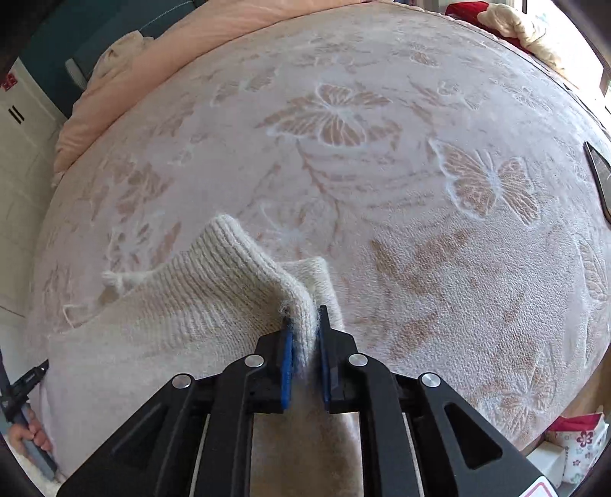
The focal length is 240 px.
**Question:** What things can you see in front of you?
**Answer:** A knitted garment, a butterfly-patterned bedspread, peach fabric, a dark flat device and gripper jaws

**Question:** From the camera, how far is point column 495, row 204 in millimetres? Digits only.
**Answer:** 138

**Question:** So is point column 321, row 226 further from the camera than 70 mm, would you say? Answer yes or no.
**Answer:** Yes.

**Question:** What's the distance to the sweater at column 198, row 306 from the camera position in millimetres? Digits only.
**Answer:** 142

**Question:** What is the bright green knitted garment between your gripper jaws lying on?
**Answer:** The garment is cream, not green; it's on a bedspread.

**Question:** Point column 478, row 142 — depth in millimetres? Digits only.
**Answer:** 164

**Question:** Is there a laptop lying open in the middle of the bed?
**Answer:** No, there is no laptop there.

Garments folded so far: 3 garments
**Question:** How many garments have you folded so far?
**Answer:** 3 garments

